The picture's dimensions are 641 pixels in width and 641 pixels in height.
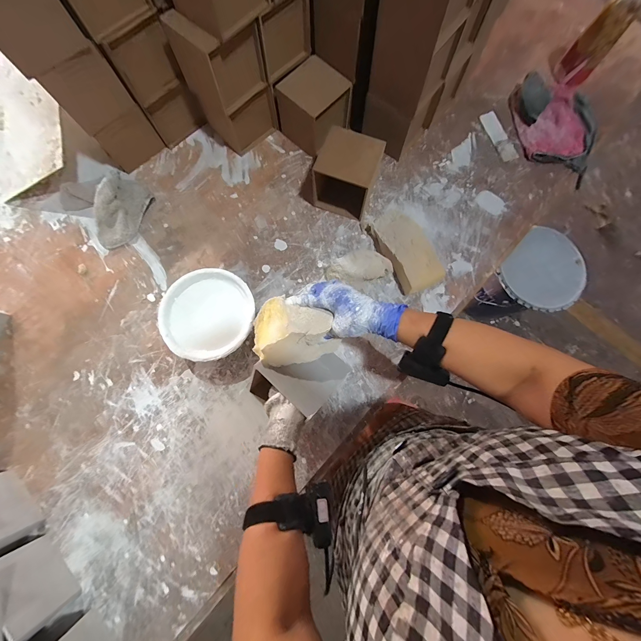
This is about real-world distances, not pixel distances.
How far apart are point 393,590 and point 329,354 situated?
0.298 metres

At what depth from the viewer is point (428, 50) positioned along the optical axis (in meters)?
0.452

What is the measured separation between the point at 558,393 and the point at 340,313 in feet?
0.819

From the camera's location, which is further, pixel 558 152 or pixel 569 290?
pixel 569 290

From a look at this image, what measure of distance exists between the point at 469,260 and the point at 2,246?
1.002 m

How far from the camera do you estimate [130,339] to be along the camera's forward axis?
1.895ft

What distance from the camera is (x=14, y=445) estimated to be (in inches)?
21.29

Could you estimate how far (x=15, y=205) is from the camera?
64.1 centimetres

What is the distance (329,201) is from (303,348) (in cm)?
36.2

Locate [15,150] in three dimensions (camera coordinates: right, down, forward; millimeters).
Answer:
(-670, -374, 628)

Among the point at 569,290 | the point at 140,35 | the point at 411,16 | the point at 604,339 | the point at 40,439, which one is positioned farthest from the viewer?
the point at 604,339

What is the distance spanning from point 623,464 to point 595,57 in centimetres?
93.6

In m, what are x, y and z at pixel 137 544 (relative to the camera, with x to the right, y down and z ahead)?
(-0.320, 0.391, 0.498)

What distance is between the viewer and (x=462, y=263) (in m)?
0.599

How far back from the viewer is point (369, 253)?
1.790ft

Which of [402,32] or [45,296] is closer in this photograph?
[402,32]

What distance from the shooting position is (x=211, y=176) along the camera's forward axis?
0.656 meters

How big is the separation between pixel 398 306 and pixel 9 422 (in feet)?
2.461

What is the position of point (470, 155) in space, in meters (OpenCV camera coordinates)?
(0.350, -0.384, 0.665)

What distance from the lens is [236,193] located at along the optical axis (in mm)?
648

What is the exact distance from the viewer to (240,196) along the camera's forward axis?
0.646m

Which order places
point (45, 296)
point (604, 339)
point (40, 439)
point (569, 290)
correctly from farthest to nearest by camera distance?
point (604, 339), point (569, 290), point (45, 296), point (40, 439)

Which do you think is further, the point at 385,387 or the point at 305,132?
the point at 305,132
